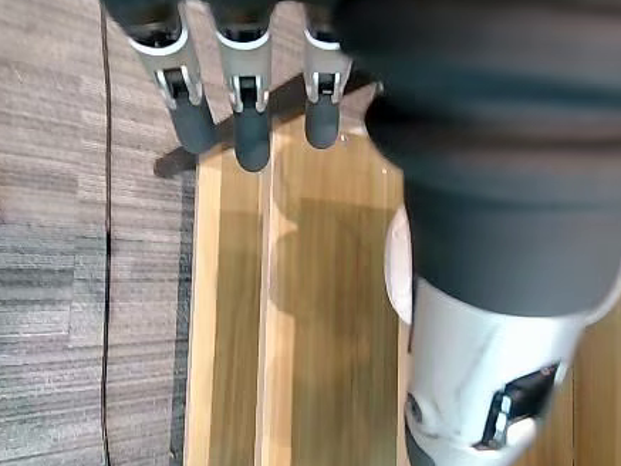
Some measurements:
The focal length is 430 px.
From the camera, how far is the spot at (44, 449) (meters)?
0.479m

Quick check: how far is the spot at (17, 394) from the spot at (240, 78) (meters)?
0.520m

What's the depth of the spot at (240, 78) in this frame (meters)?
0.127m

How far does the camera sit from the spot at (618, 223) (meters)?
0.075m

